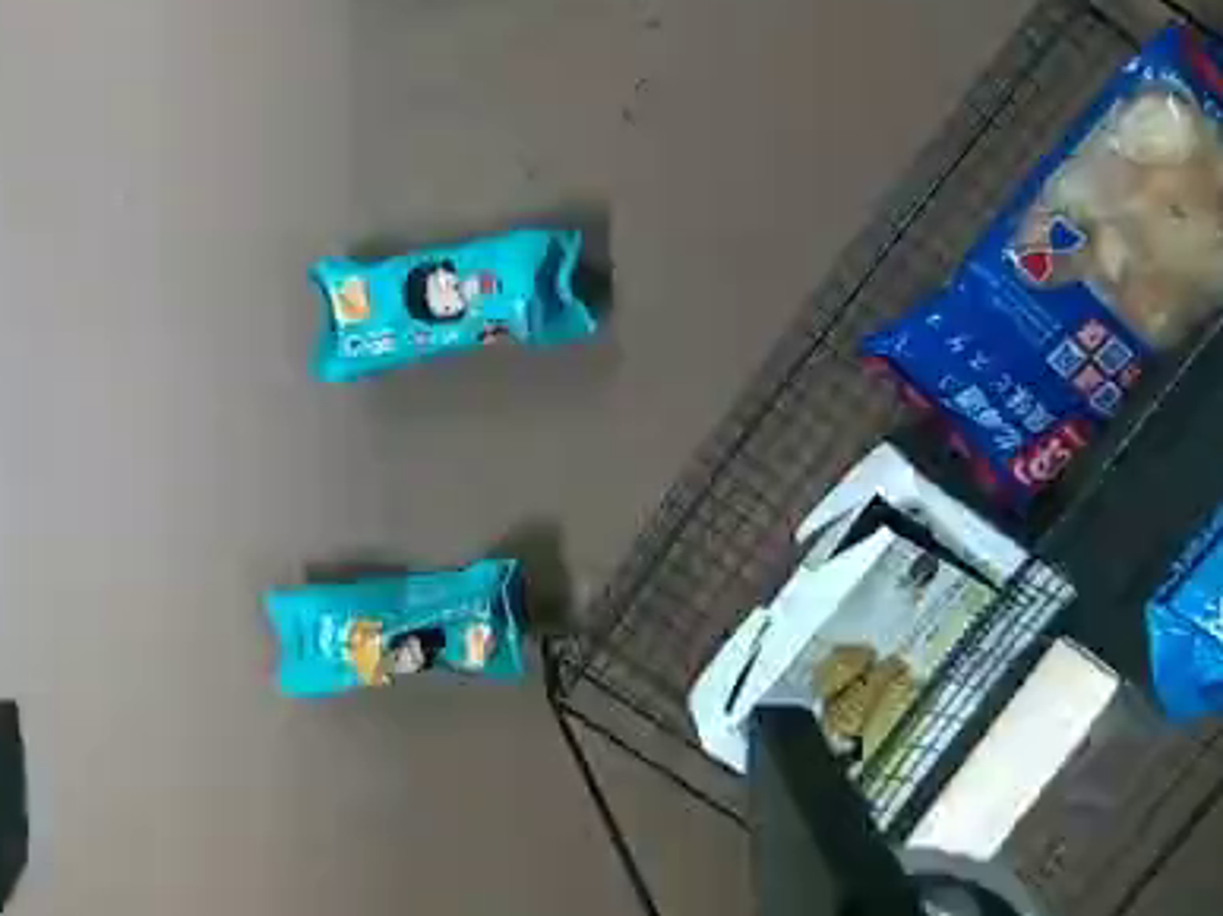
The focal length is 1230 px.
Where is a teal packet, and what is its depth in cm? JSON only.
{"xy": [349, 636], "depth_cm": 55.9}
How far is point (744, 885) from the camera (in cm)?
61.0
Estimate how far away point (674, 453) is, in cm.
58.6
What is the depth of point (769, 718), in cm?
13.5
